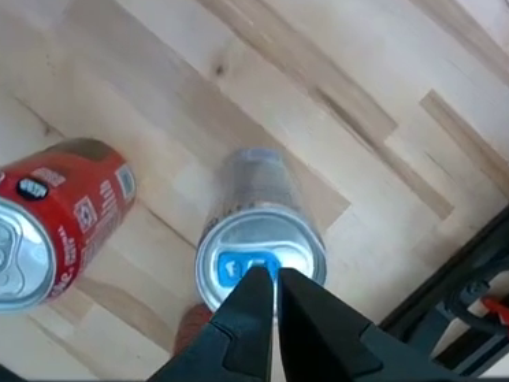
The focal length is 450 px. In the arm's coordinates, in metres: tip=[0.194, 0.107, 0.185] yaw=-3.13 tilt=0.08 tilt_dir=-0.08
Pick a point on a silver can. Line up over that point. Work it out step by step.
Silver can: pixel (260, 252)
Where the gripper would land: (281, 199)
Offset right in the image ≈ -0.008 m
Offset up in the image ≈ -0.020 m
Image right, in the arm's axes = (cos(yaw), sin(yaw)) = (cos(-3.13), sin(-3.13)) = (-1.000, -0.012)
Image up, in the arm's axes = (-sin(yaw), cos(yaw)) = (0.012, -1.000)
Move = offset right * image right + offset up * image up = -0.008 * (-1.000, -0.012) + (-0.020) * (0.012, -1.000) = (0.008, 0.020) m
Target = tip + move = (0.194, 0.107) + (0.008, 0.020) = (0.202, 0.127) m
Length of the move = sqrt(0.008^2 + 0.020^2) = 0.022 m
Already lined up (within 0.02 m)? 0.022 >= 0.02, so no
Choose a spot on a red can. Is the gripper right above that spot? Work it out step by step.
Red can: pixel (23, 232)
Where the gripper would land: (281, 199)
Offset right in the image ≈ -0.108 m
Offset up in the image ≈ -0.018 m
Image right, in the arm's axes = (cos(yaw), sin(yaw)) = (cos(-3.13), sin(-3.13)) = (-1.000, -0.012)
Image up, in the arm's axes = (-sin(yaw), cos(yaw)) = (0.012, -1.000)
Move = offset right * image right + offset up * image up = -0.108 * (-1.000, -0.012) + (-0.018) * (0.012, -1.000) = (0.108, 0.019) m
Target = tip + move = (0.194, 0.107) + (0.108, 0.019) = (0.302, 0.126) m
Length of the move = sqrt(0.108^2 + 0.019^2) = 0.110 m
Lined up (within 0.02 m)? 0.110 >= 0.02, so no
